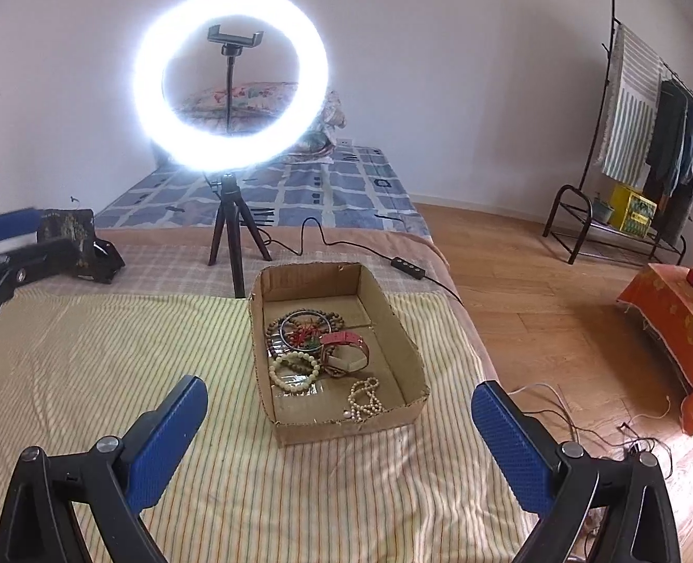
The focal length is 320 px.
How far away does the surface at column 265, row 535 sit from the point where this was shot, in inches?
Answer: 8.8
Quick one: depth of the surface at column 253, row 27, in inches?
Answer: 11.6
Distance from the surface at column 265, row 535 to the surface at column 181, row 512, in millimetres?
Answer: 88
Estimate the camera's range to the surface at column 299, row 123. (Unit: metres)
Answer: 0.399
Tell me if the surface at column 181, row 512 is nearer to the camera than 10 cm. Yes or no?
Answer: No
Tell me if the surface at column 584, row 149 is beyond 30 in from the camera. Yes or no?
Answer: Yes
